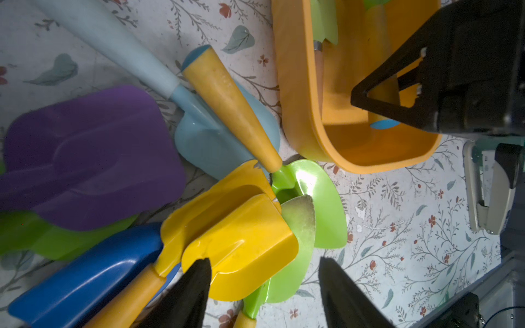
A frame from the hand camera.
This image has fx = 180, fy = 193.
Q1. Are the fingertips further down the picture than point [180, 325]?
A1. no

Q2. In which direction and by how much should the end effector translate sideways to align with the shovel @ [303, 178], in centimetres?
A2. right by 4.3 centimetres

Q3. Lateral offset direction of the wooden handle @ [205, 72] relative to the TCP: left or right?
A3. left

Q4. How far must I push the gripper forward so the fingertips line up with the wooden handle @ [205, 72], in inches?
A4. 2.4 inches

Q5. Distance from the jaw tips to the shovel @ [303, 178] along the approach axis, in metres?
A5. 0.098 metres

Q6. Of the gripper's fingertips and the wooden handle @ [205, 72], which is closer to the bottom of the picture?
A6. the gripper's fingertips

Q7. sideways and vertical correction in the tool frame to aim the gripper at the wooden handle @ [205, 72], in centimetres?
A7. left by 3.5 centimetres and up by 8.4 centimetres

